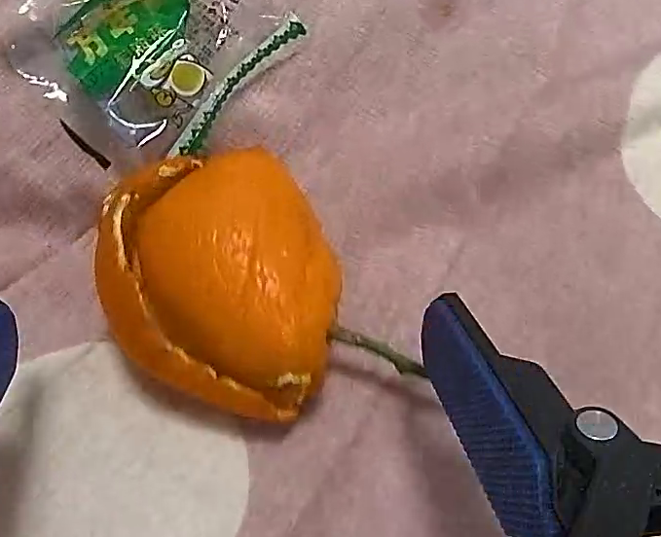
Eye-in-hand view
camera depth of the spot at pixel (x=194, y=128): 16cm.
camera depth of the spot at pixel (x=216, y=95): 16cm.
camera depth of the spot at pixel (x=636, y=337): 13cm.
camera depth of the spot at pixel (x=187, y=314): 13cm.
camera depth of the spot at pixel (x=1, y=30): 15cm.
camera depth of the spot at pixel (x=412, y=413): 14cm.
